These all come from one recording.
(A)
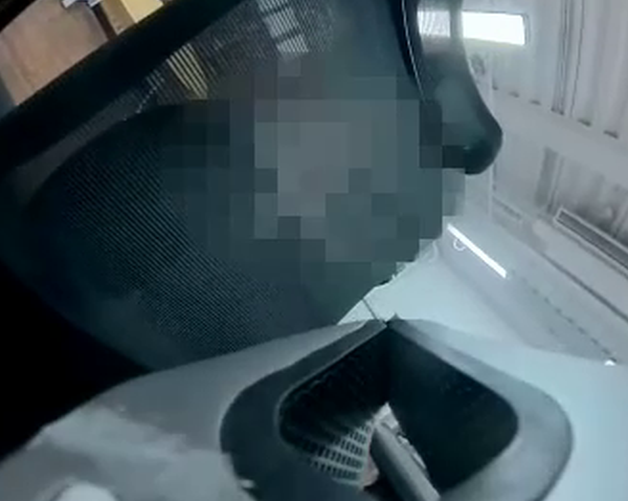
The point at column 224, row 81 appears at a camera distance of 0.224 meters.
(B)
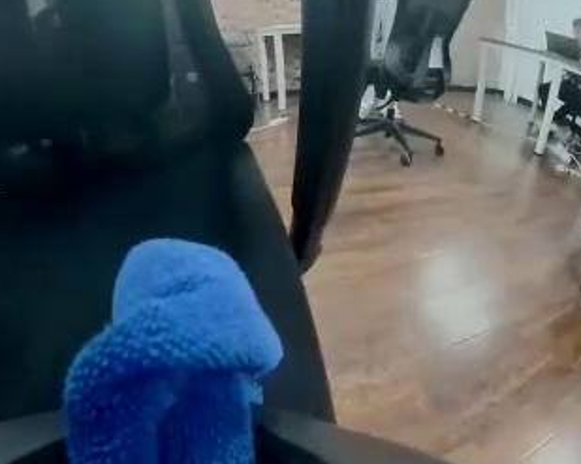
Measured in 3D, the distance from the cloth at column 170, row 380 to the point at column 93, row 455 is 0.028 meters.
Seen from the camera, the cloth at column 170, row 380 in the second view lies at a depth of 0.057 meters.
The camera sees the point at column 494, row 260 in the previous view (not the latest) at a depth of 2.919 meters.
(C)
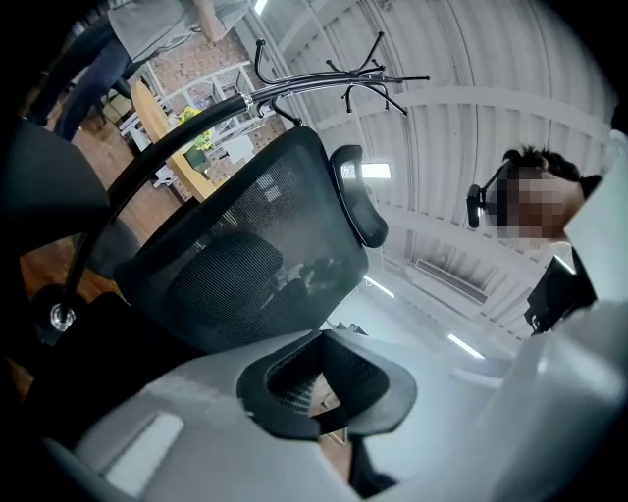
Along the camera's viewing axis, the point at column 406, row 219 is 2.001 meters out.
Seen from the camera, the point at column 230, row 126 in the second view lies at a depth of 0.385 meters.
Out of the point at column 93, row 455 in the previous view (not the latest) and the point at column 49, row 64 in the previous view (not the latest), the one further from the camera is the point at column 49, row 64 in the previous view (not the latest).
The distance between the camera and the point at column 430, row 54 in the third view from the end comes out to 0.296 meters.
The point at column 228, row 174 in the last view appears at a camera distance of 1.830 meters.
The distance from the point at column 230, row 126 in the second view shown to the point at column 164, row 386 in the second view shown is 0.380 meters.
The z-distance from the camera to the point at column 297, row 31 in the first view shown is 0.229 meters.
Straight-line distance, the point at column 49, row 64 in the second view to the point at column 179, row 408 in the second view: 0.401 meters.
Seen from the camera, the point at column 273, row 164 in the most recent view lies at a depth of 0.249 meters.
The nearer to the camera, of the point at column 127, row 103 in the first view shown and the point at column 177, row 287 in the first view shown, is the point at column 127, row 103 in the first view shown.
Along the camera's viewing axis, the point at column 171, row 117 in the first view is 0.216 meters out.
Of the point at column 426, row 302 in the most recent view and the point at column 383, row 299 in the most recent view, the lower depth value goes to the point at column 426, row 302 in the most recent view.
